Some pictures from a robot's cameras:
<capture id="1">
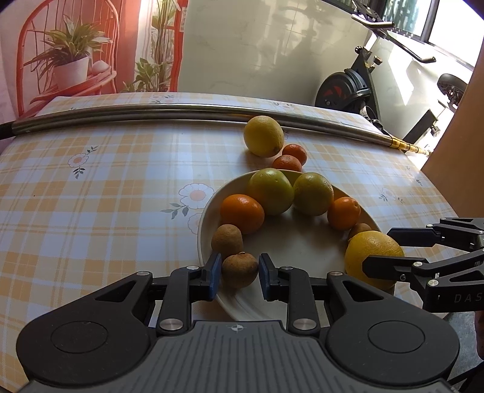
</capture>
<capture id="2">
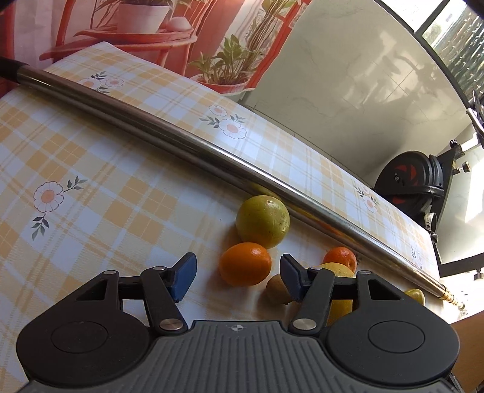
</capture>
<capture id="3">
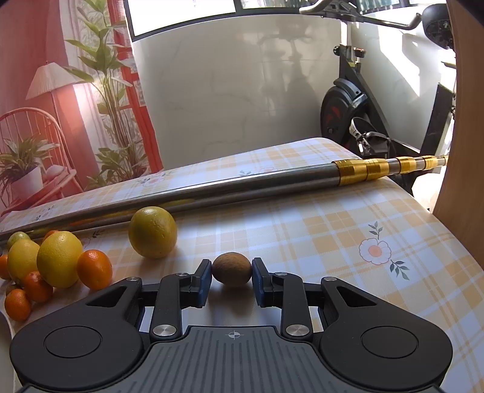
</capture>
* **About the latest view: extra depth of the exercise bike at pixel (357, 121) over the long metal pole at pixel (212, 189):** 31.5 cm.
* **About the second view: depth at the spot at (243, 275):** 16.2 cm.
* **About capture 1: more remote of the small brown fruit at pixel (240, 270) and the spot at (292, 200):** The spot at (292, 200).
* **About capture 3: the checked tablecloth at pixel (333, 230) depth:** 19.0 cm.
